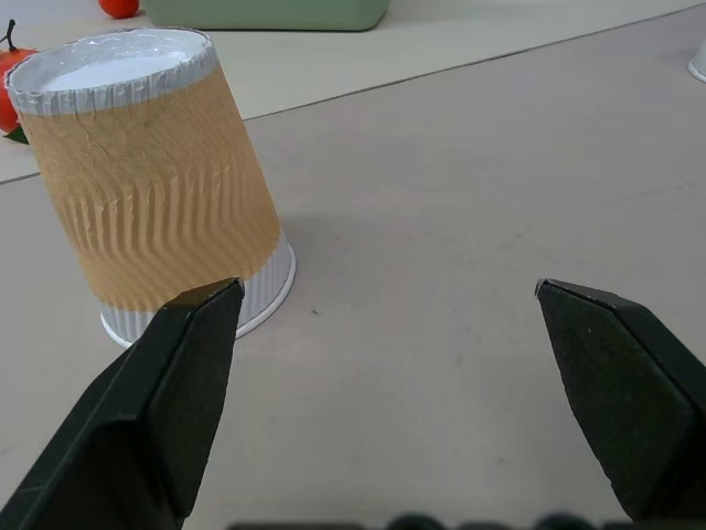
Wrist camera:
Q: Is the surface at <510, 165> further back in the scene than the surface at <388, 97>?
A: Nope
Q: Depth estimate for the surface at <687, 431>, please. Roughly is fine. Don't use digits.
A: Six centimetres
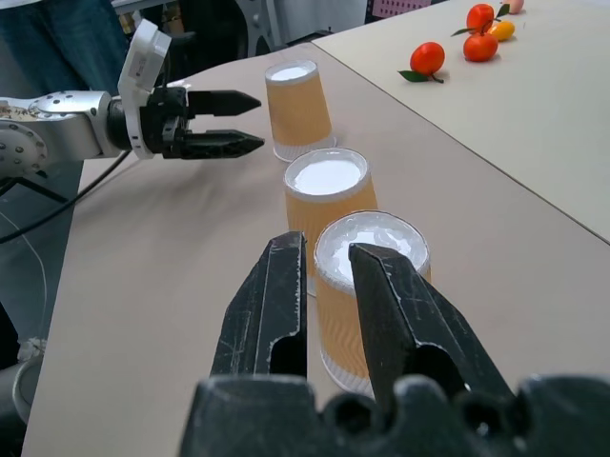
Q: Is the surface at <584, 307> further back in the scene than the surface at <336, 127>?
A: Nope
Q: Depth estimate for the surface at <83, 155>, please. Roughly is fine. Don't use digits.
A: Thirty-six centimetres
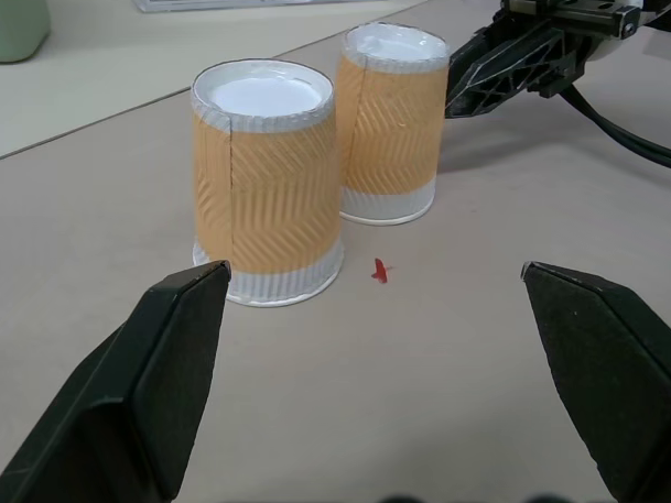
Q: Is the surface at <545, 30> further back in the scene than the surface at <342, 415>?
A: Yep
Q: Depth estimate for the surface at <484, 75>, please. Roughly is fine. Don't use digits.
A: Twenty-four centimetres
